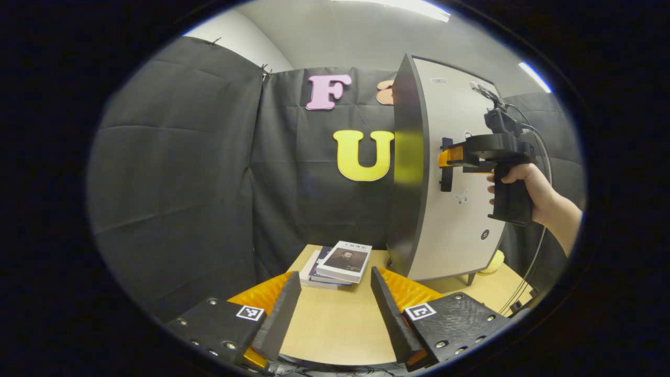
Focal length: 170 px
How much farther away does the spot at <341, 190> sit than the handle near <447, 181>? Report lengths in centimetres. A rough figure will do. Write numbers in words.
Sixty-eight centimetres.

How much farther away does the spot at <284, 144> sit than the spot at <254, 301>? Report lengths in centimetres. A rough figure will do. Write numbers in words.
Ninety-four centimetres.

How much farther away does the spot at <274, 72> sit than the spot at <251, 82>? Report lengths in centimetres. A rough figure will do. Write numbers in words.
Nineteen centimetres.

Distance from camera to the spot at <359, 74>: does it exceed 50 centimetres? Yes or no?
Yes.

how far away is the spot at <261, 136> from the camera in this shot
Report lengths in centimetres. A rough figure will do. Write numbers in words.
One hundred two centimetres.

